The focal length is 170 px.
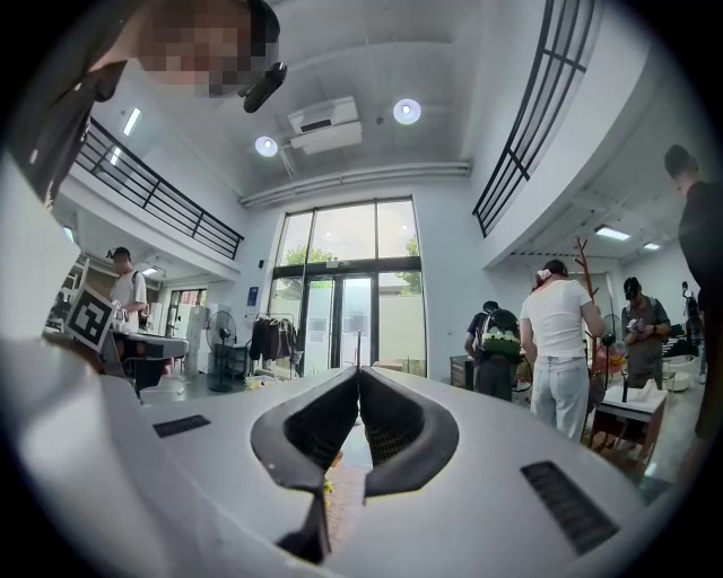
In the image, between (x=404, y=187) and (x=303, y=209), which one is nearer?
(x=404, y=187)

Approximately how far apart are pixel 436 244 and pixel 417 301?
1205 mm

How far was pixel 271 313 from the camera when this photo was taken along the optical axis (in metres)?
3.651

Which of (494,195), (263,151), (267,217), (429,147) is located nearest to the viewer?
(494,195)

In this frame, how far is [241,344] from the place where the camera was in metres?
3.229

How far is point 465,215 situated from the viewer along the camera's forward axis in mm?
3185

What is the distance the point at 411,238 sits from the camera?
11.652 feet

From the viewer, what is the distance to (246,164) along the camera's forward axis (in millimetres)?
3780

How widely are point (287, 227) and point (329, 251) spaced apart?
5.189 feet

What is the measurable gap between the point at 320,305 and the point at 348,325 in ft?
2.485

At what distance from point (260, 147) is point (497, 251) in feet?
16.493

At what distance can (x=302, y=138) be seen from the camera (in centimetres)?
287.0

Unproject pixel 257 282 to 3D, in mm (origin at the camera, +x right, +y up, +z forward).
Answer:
(-2428, 29, 3607)

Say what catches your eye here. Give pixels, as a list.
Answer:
- spoon (358, 351)

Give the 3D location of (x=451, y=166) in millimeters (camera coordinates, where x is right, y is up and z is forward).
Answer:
(2020, 2641, 3109)

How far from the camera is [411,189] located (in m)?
3.652

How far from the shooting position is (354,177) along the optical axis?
3595 mm
